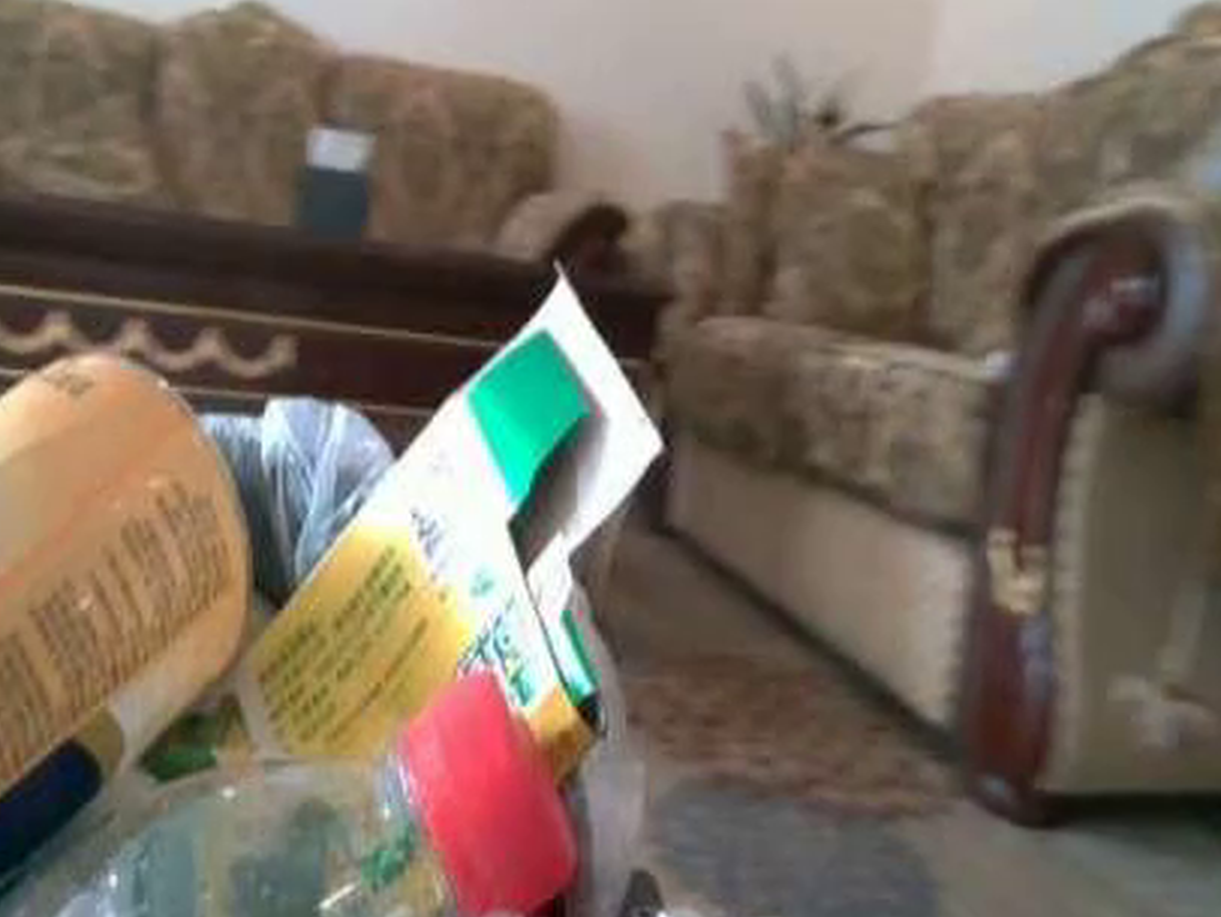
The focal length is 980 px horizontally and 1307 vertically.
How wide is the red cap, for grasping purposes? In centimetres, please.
2.1 centimetres
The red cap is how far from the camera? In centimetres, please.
15.9 centimetres
